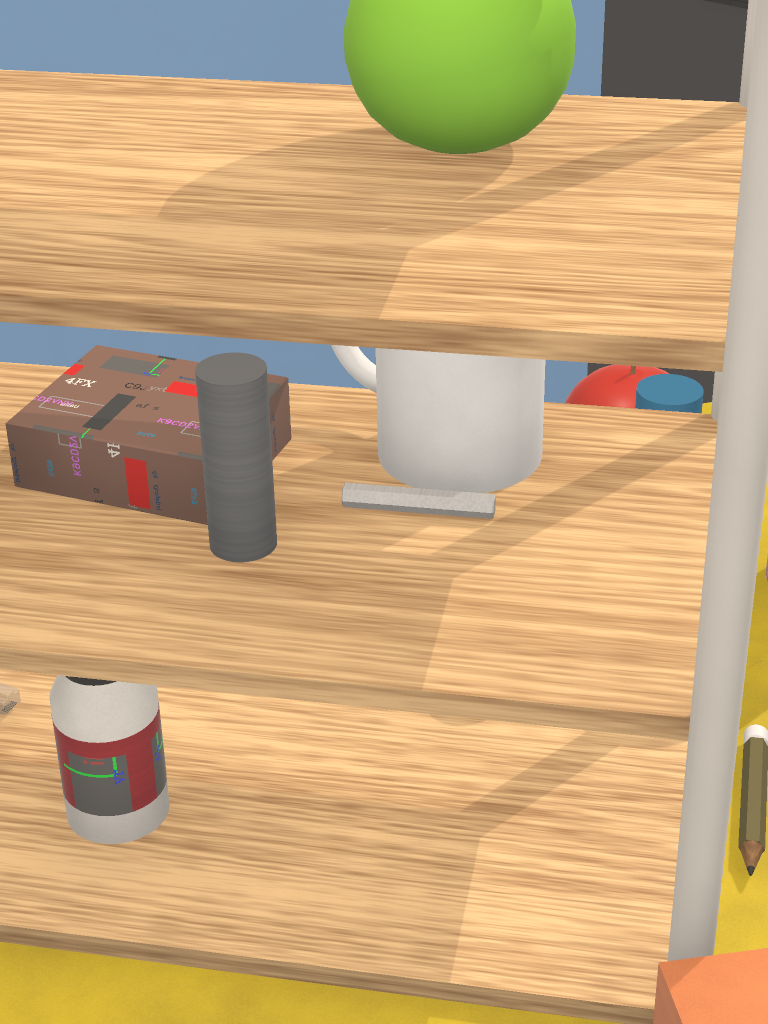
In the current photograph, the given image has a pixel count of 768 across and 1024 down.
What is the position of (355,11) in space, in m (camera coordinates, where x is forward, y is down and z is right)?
(0.599, -0.169, -0.010)

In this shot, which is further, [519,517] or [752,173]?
[519,517]

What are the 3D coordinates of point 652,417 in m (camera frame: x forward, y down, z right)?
(0.737, -0.039, 0.112)

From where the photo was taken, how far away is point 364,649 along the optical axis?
602mm

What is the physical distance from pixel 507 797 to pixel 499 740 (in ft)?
0.12

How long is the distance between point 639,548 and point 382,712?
0.18 m

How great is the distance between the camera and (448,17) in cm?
57.7

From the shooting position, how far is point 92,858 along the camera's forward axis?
2.333 ft

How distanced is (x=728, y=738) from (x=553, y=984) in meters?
0.14

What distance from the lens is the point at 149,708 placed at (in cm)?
69.7

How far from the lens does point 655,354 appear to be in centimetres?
50.3

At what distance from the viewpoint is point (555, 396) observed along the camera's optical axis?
144.3 cm

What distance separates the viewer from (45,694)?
80.3cm

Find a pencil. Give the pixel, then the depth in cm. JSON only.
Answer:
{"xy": [753, 796], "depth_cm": 73.5}

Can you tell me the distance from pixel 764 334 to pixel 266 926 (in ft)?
1.05

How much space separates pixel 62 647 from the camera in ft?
1.99

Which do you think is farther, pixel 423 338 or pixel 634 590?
pixel 634 590

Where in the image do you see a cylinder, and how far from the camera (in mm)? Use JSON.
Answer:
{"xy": [237, 456], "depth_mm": 626}

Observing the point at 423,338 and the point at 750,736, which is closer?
the point at 423,338
